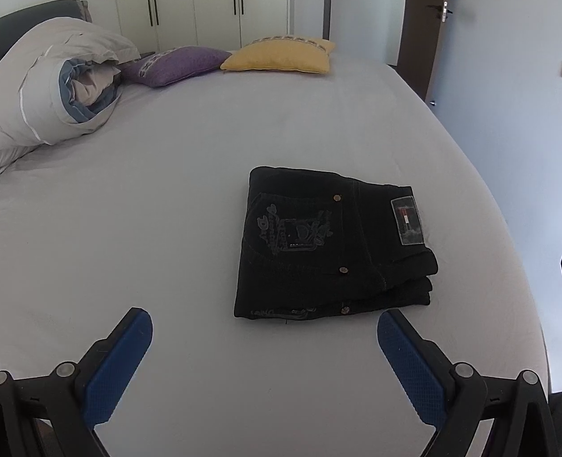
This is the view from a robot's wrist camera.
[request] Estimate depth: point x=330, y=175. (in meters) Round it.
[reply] Looks like 0.44 meters.
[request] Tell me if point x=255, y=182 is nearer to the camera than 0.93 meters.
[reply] Yes
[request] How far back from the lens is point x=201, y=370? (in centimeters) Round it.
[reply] Its depth is about 26 centimeters.
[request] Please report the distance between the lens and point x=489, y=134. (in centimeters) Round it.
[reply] Estimated at 130 centimeters.
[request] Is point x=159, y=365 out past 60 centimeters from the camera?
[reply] No
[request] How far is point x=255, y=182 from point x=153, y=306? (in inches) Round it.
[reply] approx 9 inches
